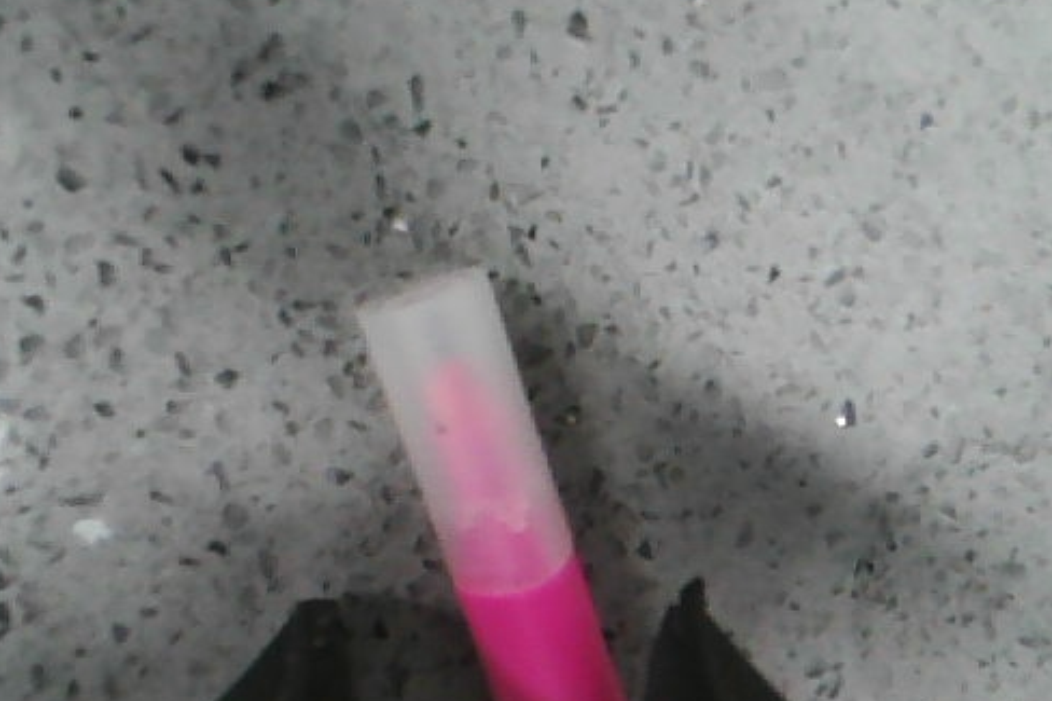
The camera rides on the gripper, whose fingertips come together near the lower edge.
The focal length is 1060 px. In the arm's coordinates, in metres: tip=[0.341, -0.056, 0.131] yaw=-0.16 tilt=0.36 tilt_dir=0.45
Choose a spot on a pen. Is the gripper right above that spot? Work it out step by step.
Pen: at (518, 648)
Spot straight below the gripper: (484, 653)
Gap right in the image ≈ 0.004 m
Gap up in the image ≈ 0.001 m
Image right, in the arm's axes = (cos(yaw), sin(yaw)) = (cos(-0.16), sin(-0.16)) = (0.987, -0.159)
Image up, in the arm's axes = (-sin(yaw), cos(yaw)) = (0.159, 0.987)
Move = gap right × image right + gap up × image up = 0.004 × (0.987, -0.159) + 0.001 × (0.159, 0.987) = (0.004, 0.000) m
New position = tip + move = (0.341, -0.056) + (0.004, 0.000) = (0.345, -0.056) m
Distance to move = √(0.004² + 0.000²) = 0.004 m
Lined up (within 0.02 m)? 0.004 < 0.02, so yes
